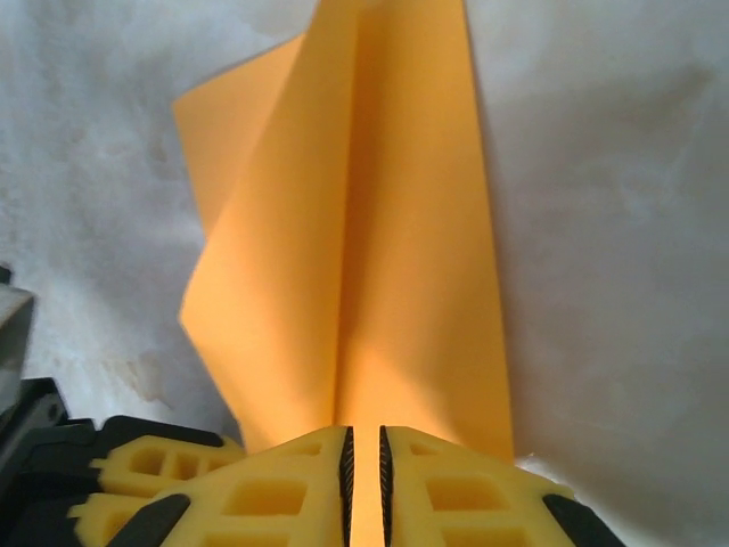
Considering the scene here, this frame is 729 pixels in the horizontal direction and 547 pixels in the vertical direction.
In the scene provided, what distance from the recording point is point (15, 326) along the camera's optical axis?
11.6cm

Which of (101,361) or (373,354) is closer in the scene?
(373,354)

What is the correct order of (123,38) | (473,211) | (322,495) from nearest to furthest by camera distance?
(322,495) → (473,211) → (123,38)

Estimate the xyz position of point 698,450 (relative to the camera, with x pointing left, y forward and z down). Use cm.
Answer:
(-5.5, 7.3, 2.8)

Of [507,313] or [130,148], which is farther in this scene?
[130,148]

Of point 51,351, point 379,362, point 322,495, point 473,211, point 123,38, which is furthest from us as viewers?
point 51,351

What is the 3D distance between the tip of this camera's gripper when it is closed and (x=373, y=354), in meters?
0.02

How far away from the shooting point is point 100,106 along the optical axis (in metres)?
0.18

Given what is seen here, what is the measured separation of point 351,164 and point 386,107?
15 mm

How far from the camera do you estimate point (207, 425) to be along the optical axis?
0.18m

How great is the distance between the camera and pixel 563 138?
0.250 feet

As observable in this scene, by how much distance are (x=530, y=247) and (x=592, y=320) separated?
17 millimetres

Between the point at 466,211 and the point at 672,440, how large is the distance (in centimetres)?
5.3

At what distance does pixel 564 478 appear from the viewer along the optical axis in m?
0.09

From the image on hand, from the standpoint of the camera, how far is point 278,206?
104mm

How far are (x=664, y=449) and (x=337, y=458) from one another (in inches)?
2.22

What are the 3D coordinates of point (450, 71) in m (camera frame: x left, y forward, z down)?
(-0.016, 0.083, -0.039)

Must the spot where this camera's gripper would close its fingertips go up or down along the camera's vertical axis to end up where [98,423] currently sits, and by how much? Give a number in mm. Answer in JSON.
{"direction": "down", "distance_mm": 56}

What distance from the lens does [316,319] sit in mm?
109

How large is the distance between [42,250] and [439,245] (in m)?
0.28

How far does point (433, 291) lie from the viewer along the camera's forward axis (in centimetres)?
9.5

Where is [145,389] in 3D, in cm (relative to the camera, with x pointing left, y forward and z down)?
(10.8, 21.8, 5.4)

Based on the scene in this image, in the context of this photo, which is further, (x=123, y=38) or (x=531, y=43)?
(x=123, y=38)

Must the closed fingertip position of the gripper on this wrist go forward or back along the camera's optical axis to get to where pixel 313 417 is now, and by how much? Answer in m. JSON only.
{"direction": "forward", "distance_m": 0.022}

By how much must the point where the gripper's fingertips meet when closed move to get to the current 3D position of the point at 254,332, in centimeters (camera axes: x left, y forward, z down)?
(3.0, 2.6, -2.1)

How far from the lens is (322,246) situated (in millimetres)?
104

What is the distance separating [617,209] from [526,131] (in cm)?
2.1
